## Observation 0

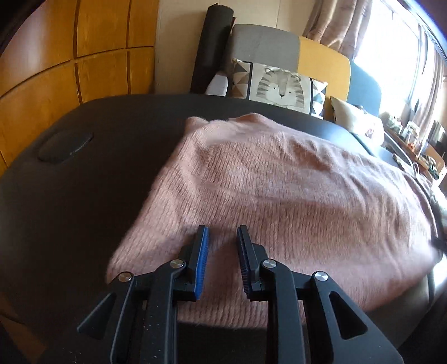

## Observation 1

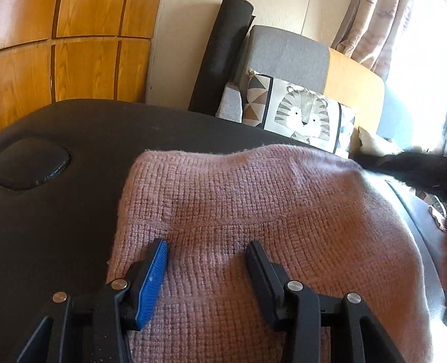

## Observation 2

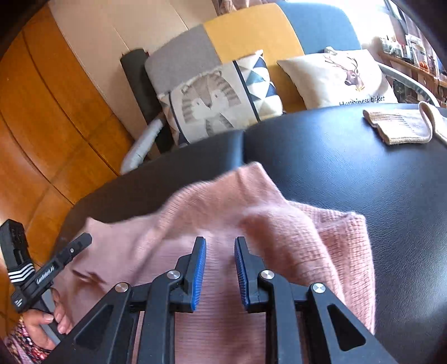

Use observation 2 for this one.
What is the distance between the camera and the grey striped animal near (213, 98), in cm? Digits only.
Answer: 60.0
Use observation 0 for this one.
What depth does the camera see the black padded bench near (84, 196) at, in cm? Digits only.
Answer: 14.6
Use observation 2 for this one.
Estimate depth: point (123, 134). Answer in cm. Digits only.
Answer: 107.4
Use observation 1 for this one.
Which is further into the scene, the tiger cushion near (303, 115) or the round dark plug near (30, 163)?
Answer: tiger cushion
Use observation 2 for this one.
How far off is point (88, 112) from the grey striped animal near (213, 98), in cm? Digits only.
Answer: 85.4
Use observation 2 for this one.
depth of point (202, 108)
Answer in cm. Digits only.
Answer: 62.9
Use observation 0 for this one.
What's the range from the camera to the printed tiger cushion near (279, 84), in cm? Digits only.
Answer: 66.8
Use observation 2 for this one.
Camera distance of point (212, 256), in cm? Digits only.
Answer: 12.8
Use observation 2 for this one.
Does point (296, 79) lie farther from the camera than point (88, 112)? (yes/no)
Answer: No
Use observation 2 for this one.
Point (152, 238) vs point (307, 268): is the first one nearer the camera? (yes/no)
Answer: No
